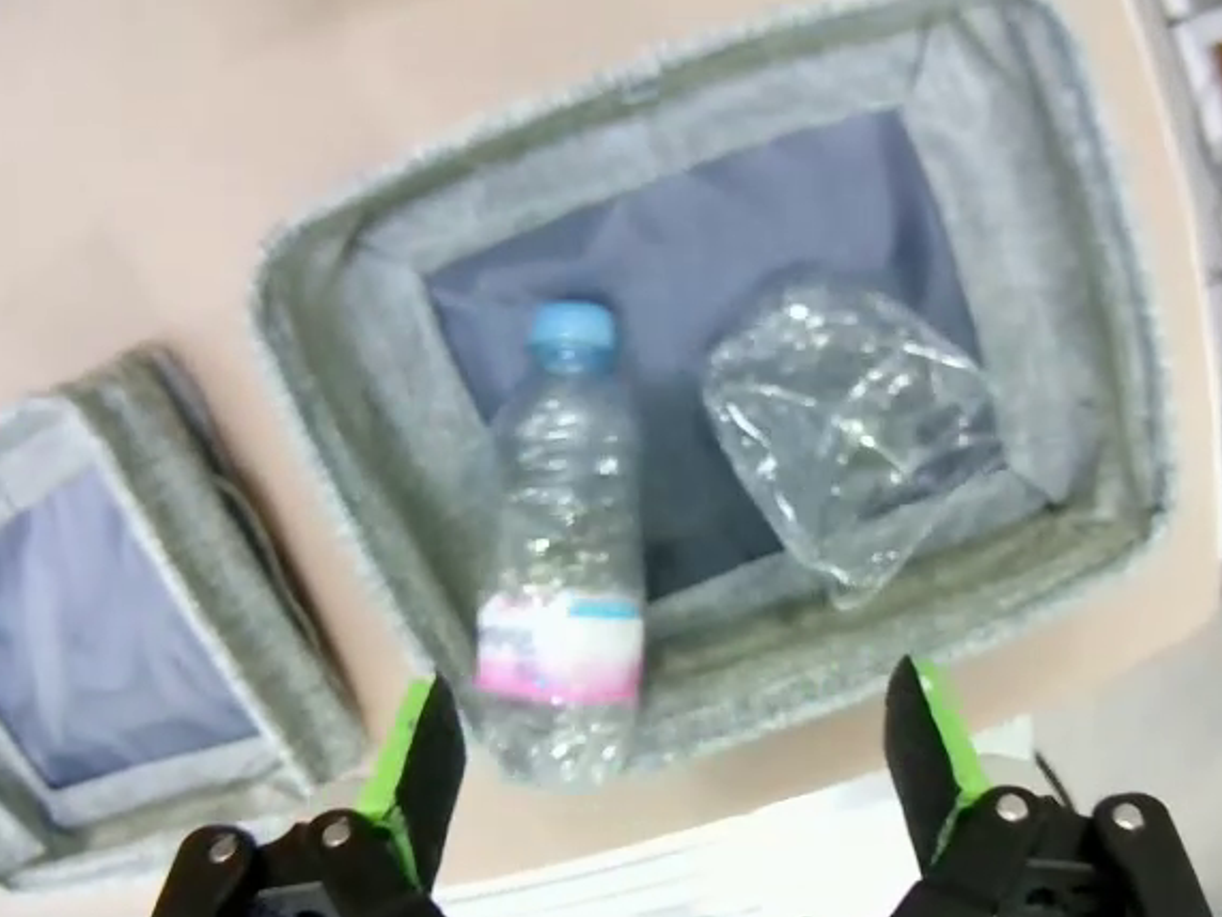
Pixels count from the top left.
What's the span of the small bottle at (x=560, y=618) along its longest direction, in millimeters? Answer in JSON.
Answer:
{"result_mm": 176}
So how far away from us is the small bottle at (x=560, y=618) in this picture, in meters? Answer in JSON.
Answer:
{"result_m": 0.264}
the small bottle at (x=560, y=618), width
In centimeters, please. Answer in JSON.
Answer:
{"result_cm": 5.1}
